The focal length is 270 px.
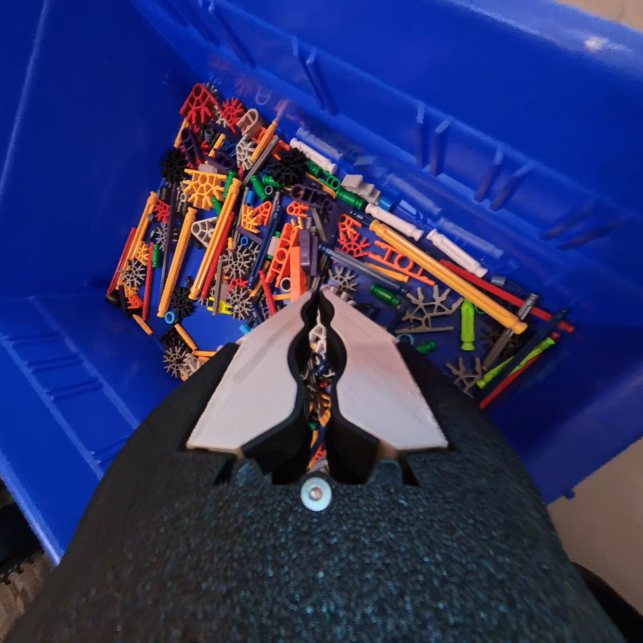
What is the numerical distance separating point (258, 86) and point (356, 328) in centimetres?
12.5

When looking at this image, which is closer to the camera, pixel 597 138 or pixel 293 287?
pixel 597 138

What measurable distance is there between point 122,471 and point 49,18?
20.2 centimetres

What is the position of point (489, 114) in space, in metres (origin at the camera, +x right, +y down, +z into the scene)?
(0.038, -0.047, 0.061)

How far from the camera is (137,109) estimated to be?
16.6 centimetres

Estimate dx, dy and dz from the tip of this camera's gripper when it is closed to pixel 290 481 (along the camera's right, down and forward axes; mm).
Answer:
(-20, 116, 18)

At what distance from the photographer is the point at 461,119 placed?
0.067 metres

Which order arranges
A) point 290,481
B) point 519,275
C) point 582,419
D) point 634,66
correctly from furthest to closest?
point 290,481, point 519,275, point 582,419, point 634,66

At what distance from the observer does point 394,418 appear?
0.070 meters

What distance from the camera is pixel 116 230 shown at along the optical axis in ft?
0.668

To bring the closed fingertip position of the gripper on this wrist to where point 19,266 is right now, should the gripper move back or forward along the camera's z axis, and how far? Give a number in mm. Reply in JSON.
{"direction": "forward", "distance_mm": 24}

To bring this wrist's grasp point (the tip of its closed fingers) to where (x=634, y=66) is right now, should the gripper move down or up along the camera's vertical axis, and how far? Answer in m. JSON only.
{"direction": "up", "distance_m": 0.022}

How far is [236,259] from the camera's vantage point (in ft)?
0.592

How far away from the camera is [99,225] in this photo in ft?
0.634

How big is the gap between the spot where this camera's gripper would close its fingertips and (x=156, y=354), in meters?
0.149

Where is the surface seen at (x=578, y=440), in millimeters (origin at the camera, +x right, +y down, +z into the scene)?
(83, 38, 87)

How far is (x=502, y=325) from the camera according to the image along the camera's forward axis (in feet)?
0.428

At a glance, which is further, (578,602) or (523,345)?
(523,345)

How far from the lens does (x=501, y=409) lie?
0.411 feet

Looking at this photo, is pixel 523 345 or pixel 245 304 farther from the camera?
pixel 245 304

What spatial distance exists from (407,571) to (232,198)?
18.9 cm

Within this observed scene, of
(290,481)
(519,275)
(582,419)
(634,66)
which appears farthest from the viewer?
(290,481)

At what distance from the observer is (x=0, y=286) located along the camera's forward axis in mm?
175

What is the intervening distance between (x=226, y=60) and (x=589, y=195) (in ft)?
0.509

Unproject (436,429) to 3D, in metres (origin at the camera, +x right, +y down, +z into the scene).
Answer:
(0.028, 0.027, 0.067)

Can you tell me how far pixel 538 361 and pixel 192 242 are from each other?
22.3cm

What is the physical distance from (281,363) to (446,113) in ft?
0.270
